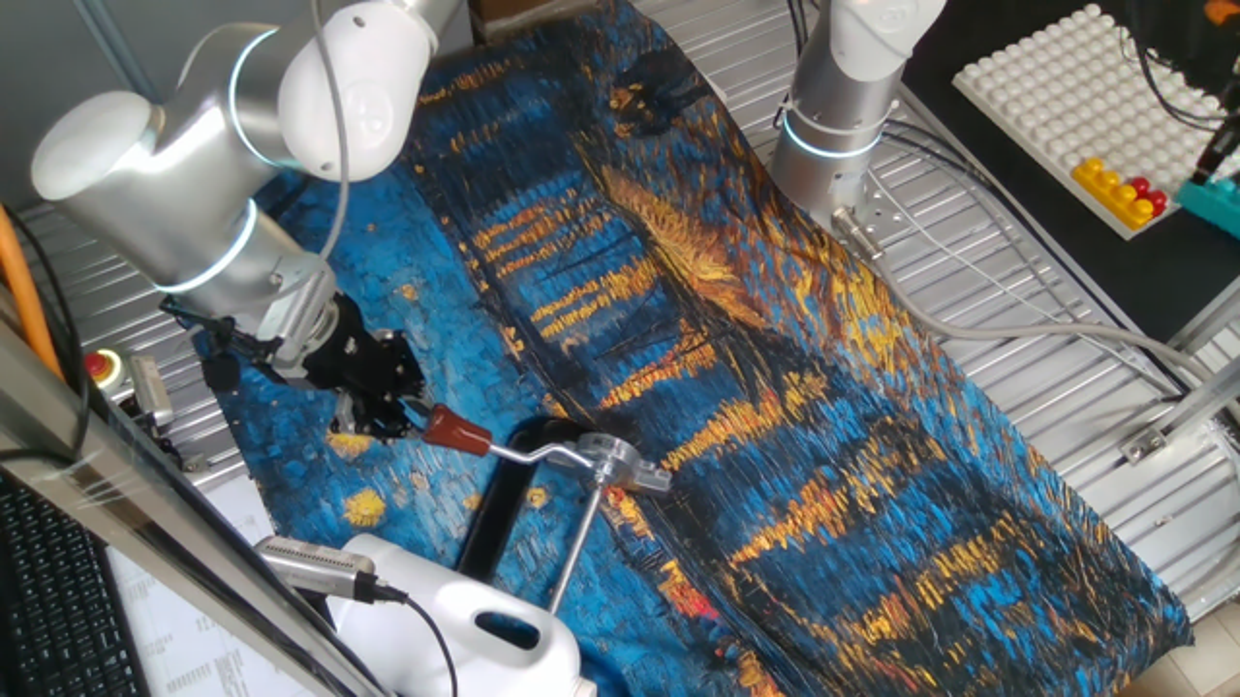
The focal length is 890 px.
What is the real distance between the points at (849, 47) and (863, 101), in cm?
8.8
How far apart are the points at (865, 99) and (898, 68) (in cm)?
4.8
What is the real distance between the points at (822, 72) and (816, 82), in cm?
1.8
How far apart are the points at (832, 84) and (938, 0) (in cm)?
14.3
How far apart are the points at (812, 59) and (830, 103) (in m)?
0.055
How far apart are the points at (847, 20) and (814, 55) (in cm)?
9.4
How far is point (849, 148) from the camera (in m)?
1.094
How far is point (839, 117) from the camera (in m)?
1.051
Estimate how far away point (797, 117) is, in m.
1.095
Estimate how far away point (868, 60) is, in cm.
97.4
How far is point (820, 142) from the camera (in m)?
1.093
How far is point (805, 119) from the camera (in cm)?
108.3
